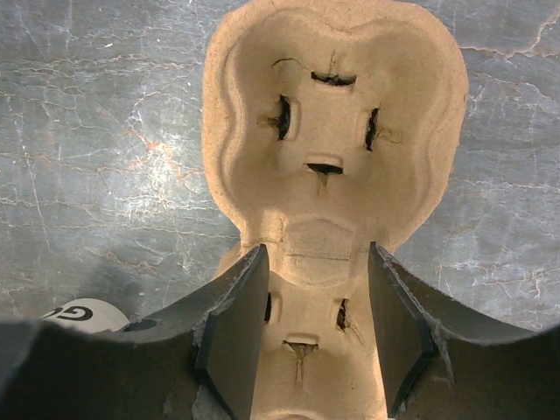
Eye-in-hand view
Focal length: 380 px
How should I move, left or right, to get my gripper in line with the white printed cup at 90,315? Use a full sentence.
Relative to the end effector, the white printed cup at 90,315 falls on the left.

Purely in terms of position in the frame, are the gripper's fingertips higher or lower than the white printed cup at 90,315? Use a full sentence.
The gripper's fingertips are higher in the frame.

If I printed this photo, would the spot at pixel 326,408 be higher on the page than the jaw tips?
No.

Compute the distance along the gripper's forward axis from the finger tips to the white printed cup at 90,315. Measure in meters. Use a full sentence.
Only counting the approach direction, the white printed cup at 90,315 is forward of the fingertip plane by 0.02 meters.

